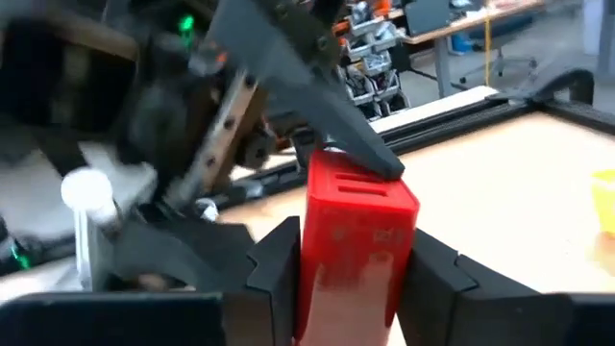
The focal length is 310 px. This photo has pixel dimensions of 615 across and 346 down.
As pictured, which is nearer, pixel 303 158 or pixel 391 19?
pixel 303 158

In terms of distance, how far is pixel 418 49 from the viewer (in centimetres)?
399.6

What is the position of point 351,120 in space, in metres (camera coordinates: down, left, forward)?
(-0.015, -0.011, 0.085)

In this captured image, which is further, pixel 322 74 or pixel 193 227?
pixel 193 227

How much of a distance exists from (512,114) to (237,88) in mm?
498

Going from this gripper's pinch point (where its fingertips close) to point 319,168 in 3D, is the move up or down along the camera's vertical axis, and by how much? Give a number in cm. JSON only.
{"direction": "up", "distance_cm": 2.0}

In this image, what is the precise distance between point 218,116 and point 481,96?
0.561 metres

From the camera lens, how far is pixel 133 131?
13.2 cm

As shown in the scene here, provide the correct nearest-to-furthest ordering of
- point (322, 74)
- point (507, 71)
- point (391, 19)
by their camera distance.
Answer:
point (322, 74), point (391, 19), point (507, 71)

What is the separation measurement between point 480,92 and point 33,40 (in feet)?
2.117

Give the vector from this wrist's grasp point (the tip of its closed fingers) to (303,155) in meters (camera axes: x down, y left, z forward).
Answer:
(-0.050, 0.020, 0.392)

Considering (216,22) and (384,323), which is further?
(216,22)

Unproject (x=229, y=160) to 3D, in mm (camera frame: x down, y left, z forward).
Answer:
(-7, 39, 150)

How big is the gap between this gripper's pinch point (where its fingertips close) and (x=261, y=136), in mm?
67

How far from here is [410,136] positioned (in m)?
0.499

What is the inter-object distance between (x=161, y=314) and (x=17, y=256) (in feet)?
2.435

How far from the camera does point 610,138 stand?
37.2 centimetres

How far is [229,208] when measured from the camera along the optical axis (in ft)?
1.683

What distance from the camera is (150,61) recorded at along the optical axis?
0.415 feet

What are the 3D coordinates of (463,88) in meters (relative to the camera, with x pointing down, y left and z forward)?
(-0.810, -1.456, 2.897)

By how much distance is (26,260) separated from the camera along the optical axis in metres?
0.550

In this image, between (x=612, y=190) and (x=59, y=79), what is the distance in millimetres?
349

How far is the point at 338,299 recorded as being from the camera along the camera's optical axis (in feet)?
0.254

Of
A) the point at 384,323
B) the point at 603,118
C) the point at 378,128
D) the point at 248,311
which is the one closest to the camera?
the point at 248,311

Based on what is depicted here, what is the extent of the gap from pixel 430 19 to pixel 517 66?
5.630ft

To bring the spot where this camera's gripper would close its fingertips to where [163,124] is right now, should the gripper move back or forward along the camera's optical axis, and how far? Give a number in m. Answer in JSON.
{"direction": "forward", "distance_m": 0.022}

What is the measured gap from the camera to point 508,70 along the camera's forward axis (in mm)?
2920
